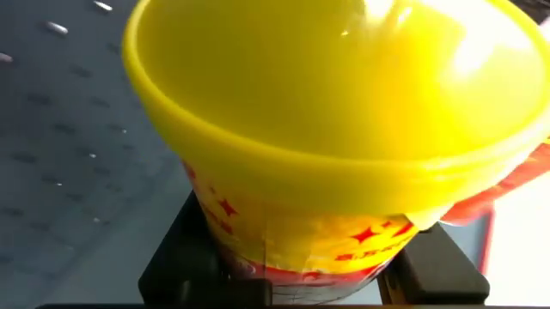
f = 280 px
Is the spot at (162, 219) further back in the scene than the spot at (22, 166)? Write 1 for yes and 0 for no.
1
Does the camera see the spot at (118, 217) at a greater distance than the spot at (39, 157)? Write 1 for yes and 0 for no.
1
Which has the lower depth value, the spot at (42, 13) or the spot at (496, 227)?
The spot at (42, 13) is closer.
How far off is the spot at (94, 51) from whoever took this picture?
Close to 16.0cm.
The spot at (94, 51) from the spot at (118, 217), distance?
They're about 14.5cm apart.
